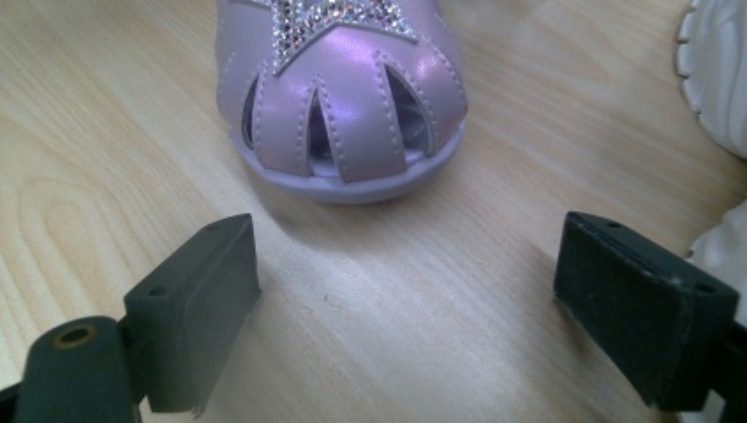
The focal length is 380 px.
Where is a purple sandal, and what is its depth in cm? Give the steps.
Location: (344, 101)
Edge pixels: (219, 102), (465, 102)
Span in pixels = 465 - 219 = 246 px
Physical span ≈ 6.1 cm
Distance from the camera = focal length * physical span / span in pixels = 380 * 6.1 / 246 = 9.4 cm
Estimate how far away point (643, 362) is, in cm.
6.5
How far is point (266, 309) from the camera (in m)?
0.10
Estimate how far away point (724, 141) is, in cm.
12.2
